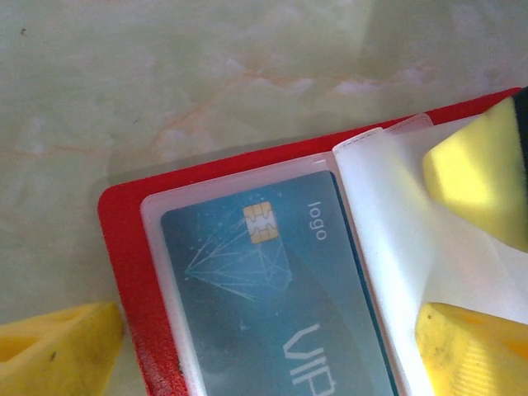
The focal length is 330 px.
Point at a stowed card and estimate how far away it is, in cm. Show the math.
Position in the image: (266, 276)
Edge pixels: (175, 329), (363, 280)
Apparent size = √((363 − 175)² + (329 − 280)²) = 194 px
True size ≈ 5.7 cm
Depth = focal length × true size ÷ apparent size = 330 × 5.7 ÷ 194 = 9.7 cm
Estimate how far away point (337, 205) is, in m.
0.101
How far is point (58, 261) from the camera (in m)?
0.094
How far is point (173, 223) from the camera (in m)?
0.092
